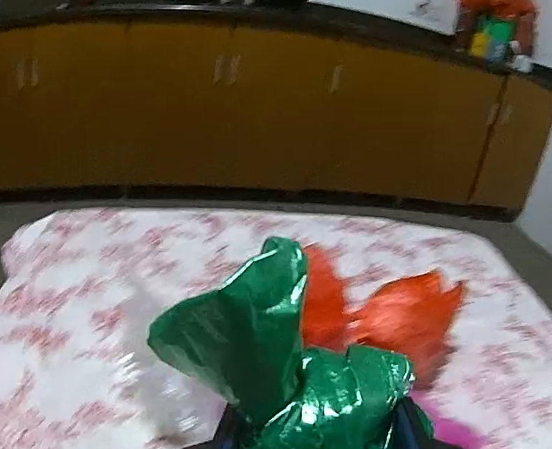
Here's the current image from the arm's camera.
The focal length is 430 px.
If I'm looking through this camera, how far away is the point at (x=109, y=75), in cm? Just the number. 143.0
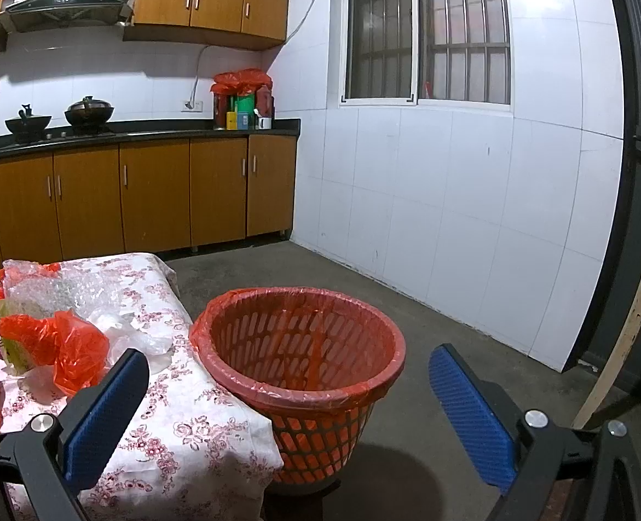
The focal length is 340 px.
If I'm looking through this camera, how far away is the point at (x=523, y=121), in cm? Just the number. 107.7
